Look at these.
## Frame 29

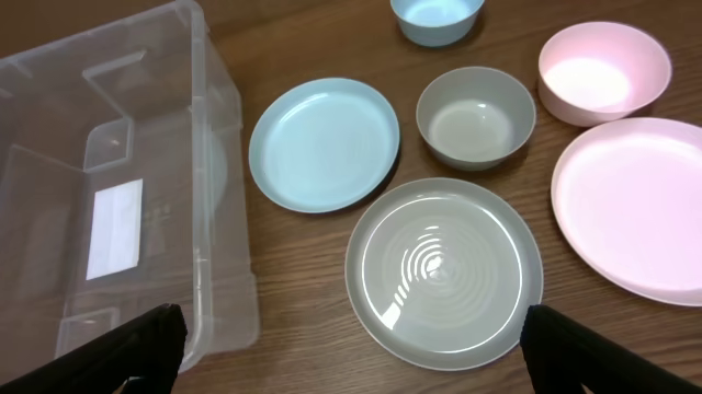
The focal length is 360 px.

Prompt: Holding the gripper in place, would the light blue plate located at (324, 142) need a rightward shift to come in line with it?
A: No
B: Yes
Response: B

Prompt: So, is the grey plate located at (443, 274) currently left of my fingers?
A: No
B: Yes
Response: A

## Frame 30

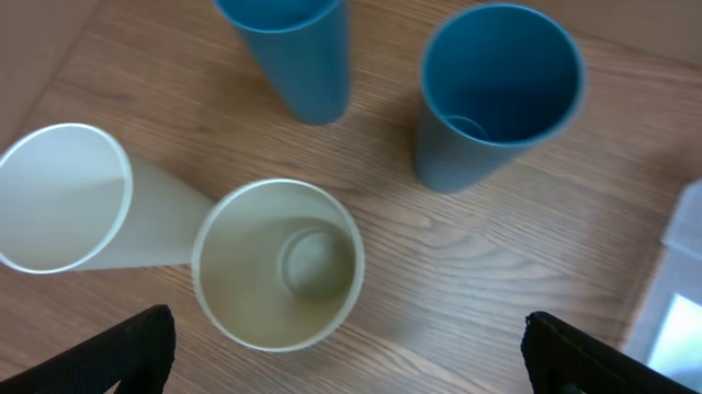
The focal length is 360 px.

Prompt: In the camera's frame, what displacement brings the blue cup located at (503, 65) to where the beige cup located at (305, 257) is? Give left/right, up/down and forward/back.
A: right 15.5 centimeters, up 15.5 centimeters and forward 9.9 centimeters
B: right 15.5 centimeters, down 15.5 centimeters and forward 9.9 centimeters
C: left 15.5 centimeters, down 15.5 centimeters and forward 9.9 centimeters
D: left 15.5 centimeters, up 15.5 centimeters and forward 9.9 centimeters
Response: C

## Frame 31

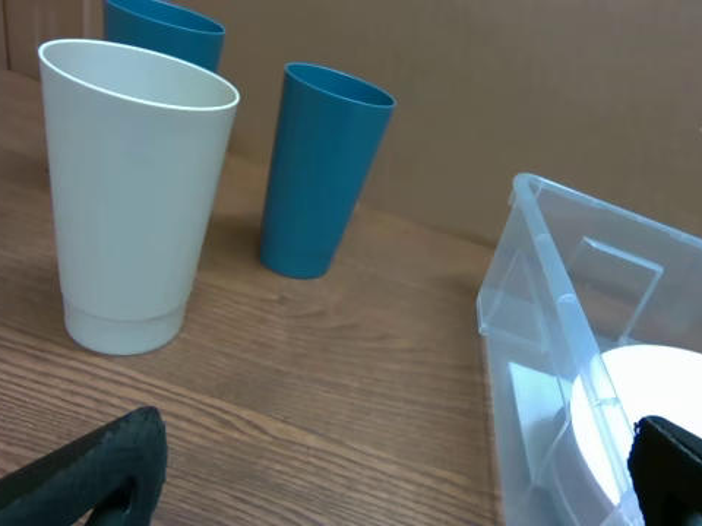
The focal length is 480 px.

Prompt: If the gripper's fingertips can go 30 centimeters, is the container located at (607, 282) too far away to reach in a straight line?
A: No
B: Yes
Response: B

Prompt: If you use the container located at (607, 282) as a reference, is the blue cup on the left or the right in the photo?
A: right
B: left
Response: B

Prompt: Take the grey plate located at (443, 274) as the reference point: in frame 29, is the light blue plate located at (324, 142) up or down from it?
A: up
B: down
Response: A

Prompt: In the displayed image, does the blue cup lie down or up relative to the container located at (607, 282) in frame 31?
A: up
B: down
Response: A

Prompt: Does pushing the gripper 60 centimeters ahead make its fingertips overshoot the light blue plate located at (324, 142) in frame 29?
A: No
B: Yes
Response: B

